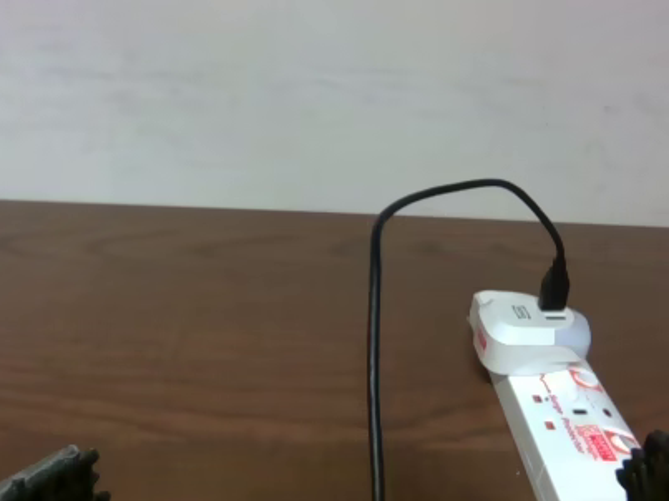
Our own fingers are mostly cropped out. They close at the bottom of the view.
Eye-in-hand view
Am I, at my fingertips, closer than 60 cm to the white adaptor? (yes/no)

yes

